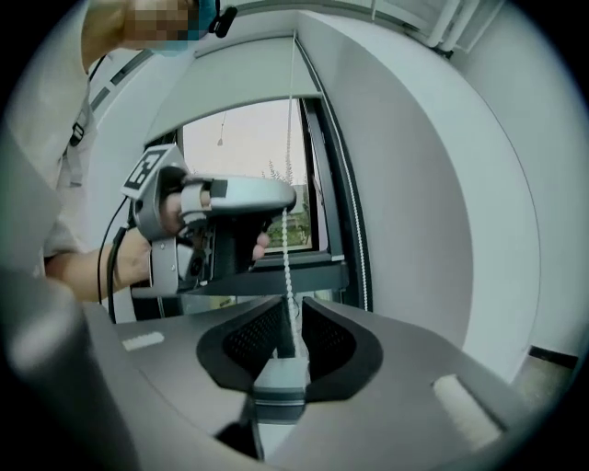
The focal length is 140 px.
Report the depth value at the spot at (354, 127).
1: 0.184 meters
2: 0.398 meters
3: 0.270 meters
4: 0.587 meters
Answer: 3
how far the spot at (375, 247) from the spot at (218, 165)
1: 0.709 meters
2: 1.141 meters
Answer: 1
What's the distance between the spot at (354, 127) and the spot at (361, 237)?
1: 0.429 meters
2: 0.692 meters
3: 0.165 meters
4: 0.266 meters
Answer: 4
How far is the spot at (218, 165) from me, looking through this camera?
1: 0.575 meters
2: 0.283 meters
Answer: 1
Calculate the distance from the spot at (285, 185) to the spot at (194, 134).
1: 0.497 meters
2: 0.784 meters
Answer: 2
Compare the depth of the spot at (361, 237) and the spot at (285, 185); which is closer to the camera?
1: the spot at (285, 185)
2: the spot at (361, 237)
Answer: 1
